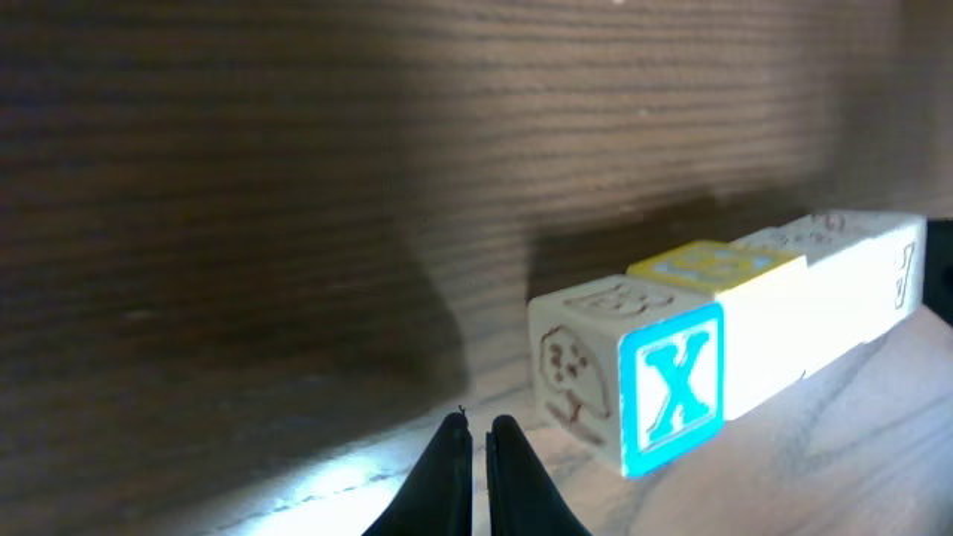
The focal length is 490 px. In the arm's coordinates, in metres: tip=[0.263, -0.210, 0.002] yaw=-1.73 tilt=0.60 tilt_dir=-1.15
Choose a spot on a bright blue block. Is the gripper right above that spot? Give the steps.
Bright blue block: at (670, 352)
Where the gripper would land: (445, 413)
Offset right in the picture ≈ 0.032 m
Offset up in the picture ≈ 0.018 m
Picture right, in the arm's axes = (cos(yaw), sin(yaw)) = (cos(-1.73), sin(-1.73)) = (-0.159, -0.987)
Picture up, in the arm's axes = (-sin(yaw), cos(yaw)) = (0.987, -0.159)
Move = offset right × picture right + offset up × picture up = 0.032 × (-0.159, -0.987) + 0.018 × (0.987, -0.159) = (0.013, -0.034) m
New position = tip + move = (0.263, -0.210) + (0.013, -0.034) = (0.276, -0.244) m
Length of the move = √(0.013² + (-0.034)²) = 0.036 m
Lined up (within 0.02 m)? 0.036 ≥ 0.02, so no
